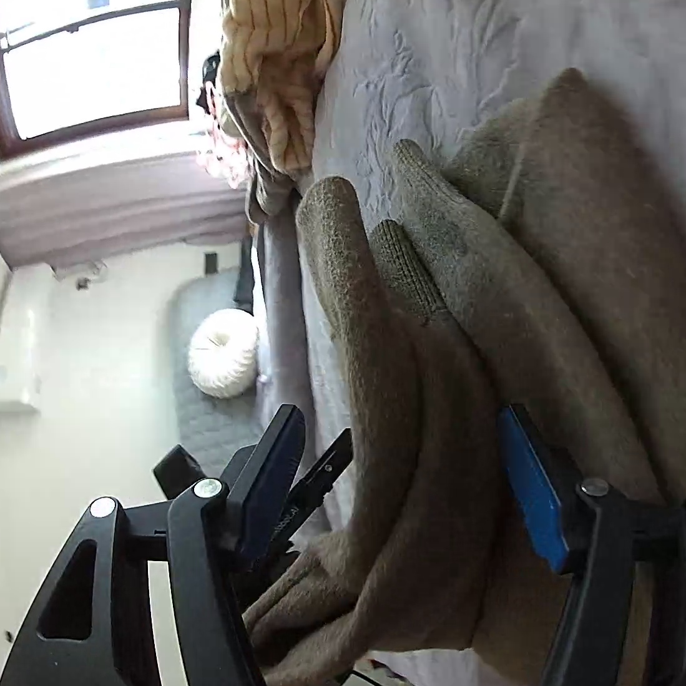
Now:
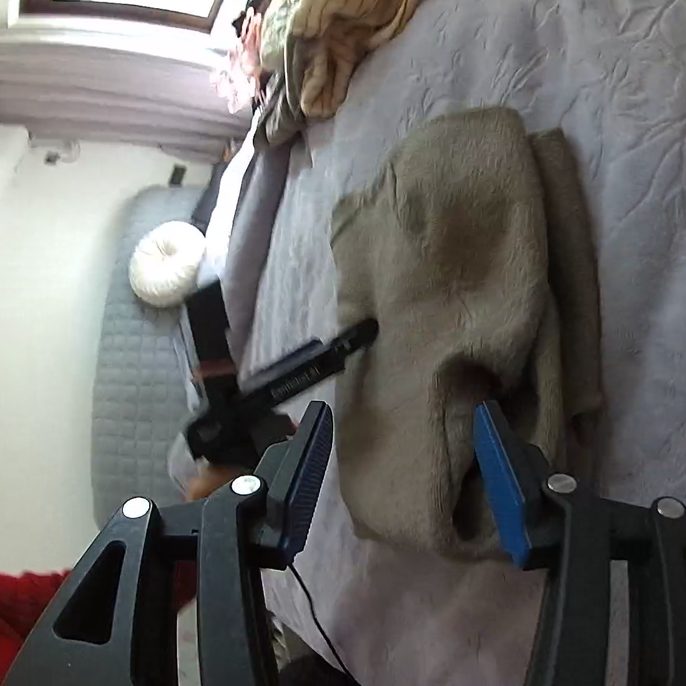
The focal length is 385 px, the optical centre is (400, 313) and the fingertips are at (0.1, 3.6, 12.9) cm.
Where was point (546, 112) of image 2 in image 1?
[541, 52]
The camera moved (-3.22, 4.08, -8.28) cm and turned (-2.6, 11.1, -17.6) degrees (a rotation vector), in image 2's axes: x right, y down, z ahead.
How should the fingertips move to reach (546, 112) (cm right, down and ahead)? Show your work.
Same point in image 1: (541, 52)
Lens distortion: too large to triangulate
Depth by eye: about 19.5 cm
Right of the camera: about 8.7 cm
Down from the camera: about -12.0 cm
Offset = (right, down, depth) - fingertips = (8.7, -12.0, 19.5) - (0.1, 3.6, 12.9) = (8.6, -15.6, 6.6) cm
Between the fingers? no
